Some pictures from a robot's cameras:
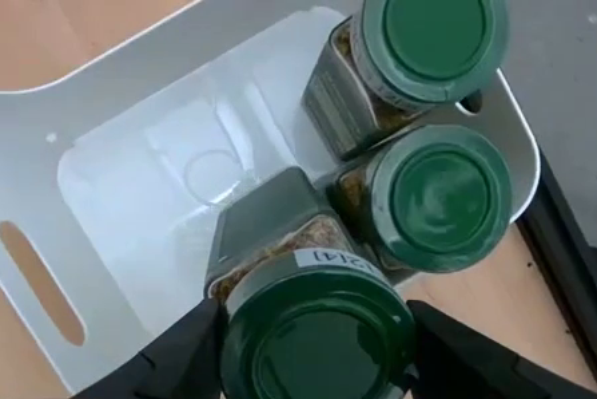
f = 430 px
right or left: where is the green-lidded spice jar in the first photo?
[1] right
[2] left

[1] right

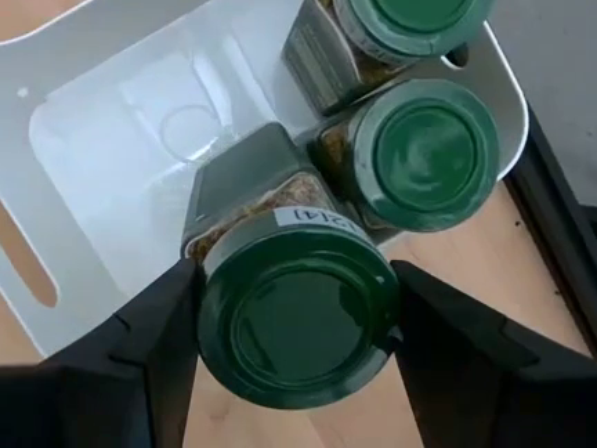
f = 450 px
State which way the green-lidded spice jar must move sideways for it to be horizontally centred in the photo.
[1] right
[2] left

[2] left

